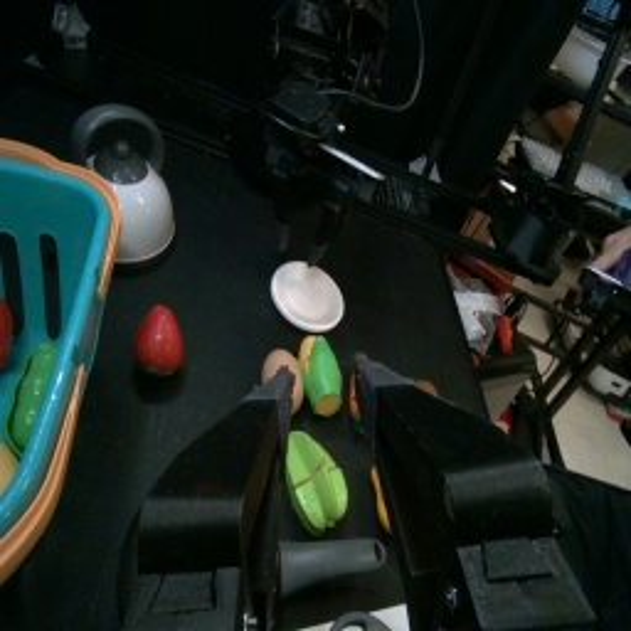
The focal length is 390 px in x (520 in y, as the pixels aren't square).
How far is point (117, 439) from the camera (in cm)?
33.9
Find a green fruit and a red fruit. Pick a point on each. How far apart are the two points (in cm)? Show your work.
Green fruit: pixel (309, 474), depth ≈ 33.6 cm
Red fruit: pixel (161, 338), depth ≈ 35.8 cm
Offset in the image plane ≈ 16.3 cm
Depth offset = 35.8 - 33.6 = 2.2 cm
Total distance = sqrt(offset in the image plane^2 + depth offset^2) = sqrt(16.3^2 + 2.2^2) = 16.4 cm
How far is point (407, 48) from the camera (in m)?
0.81
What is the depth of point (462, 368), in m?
0.55
